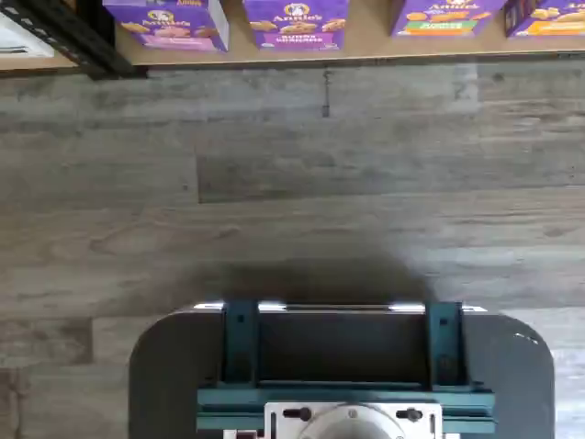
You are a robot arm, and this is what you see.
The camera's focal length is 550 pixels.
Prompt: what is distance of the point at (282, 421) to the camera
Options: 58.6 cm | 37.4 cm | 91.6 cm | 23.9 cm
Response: 58.6 cm

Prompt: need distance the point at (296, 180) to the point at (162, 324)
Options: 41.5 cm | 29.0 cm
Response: 41.5 cm

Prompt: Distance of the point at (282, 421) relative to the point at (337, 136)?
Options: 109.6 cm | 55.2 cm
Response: 55.2 cm

